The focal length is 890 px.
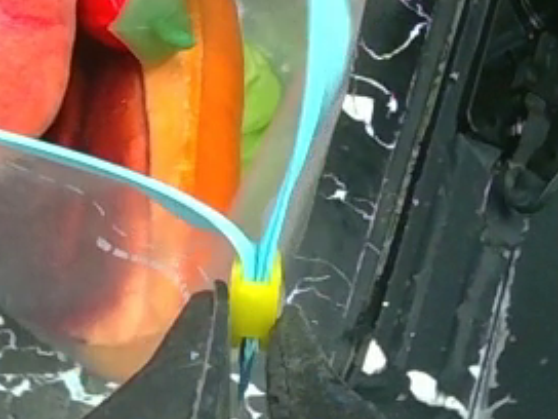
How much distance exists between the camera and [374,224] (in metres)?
0.428

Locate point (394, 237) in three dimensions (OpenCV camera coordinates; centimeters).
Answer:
(5.6, 1.3, 43.2)

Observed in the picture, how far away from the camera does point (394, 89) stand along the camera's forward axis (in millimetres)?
446

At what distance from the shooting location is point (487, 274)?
1.471 feet

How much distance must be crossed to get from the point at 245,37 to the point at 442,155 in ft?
0.790

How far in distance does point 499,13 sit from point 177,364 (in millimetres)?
400

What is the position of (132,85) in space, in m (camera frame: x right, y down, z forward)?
(-0.038, -0.032, 0.228)

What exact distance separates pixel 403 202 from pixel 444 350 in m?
0.074

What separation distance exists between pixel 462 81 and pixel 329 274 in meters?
0.129

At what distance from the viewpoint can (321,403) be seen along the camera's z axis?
0.098 metres

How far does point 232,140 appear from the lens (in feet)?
0.717

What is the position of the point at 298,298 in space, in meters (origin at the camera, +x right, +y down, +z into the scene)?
(0.009, 0.041, 0.405)

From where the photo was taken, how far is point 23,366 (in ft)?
1.154

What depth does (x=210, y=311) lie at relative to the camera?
13.5cm

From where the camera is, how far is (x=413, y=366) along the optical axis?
423 millimetres

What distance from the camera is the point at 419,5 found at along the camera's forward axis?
0.462 meters
